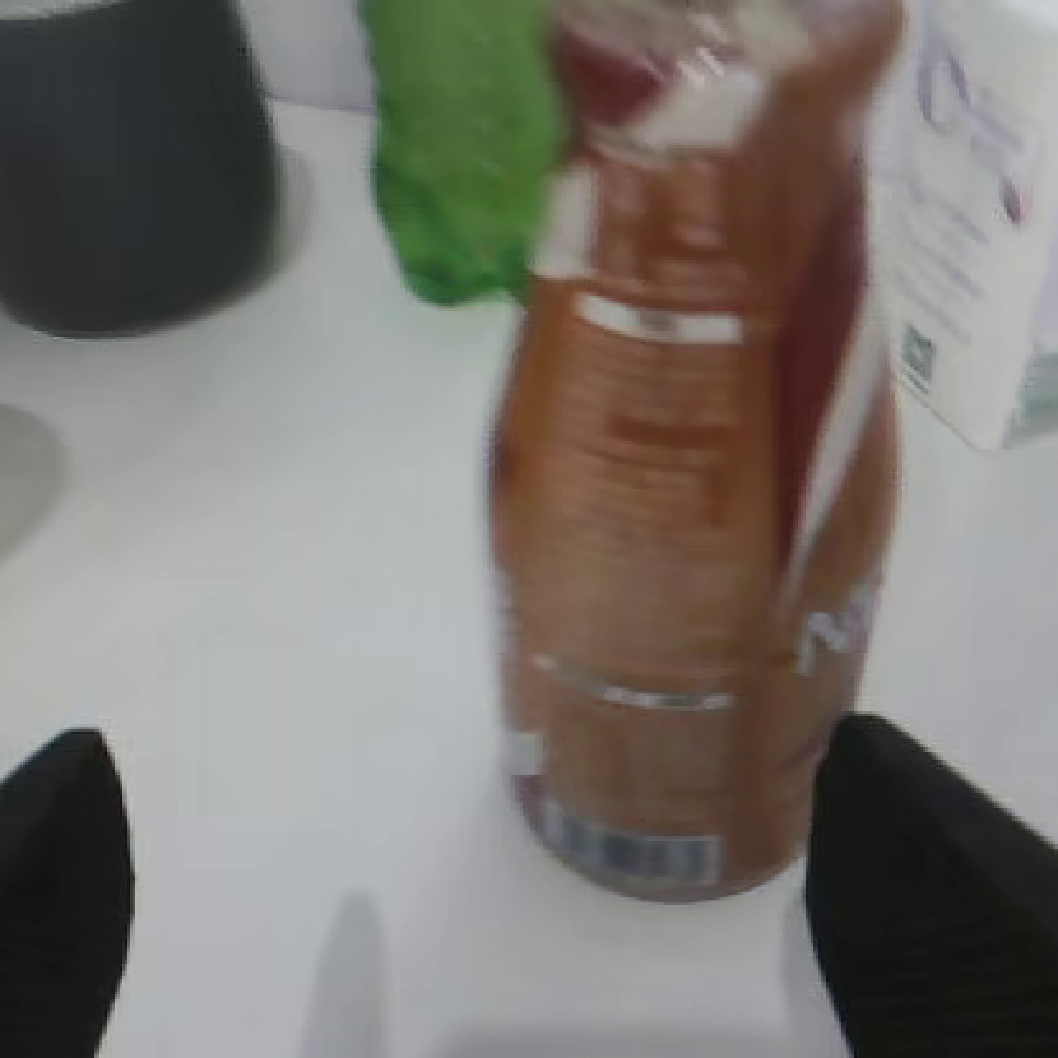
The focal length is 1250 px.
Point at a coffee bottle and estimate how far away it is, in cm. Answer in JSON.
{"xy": [702, 488], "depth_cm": 12.9}
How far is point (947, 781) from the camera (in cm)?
10.4
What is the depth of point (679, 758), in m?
0.153
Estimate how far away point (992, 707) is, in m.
0.204
